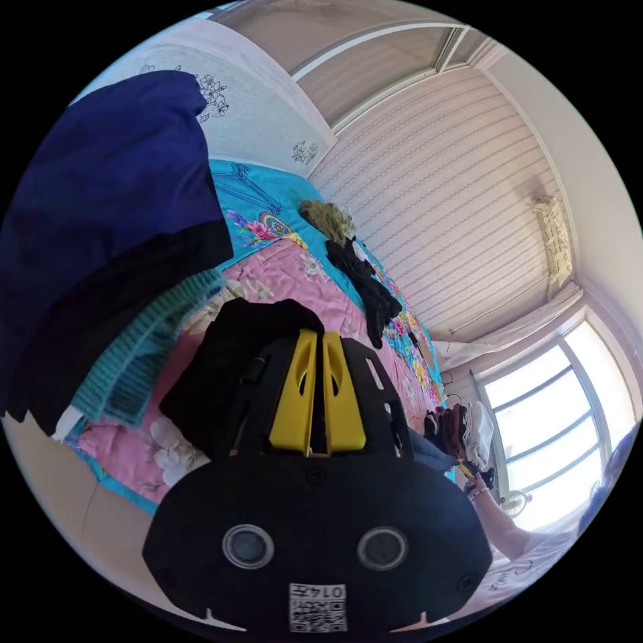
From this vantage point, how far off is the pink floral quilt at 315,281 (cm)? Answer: 68.9
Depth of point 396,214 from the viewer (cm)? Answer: 155.9
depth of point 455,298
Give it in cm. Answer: 188.1
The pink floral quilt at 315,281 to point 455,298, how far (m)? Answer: 1.986
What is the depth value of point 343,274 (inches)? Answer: 37.4
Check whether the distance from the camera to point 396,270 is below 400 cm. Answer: yes
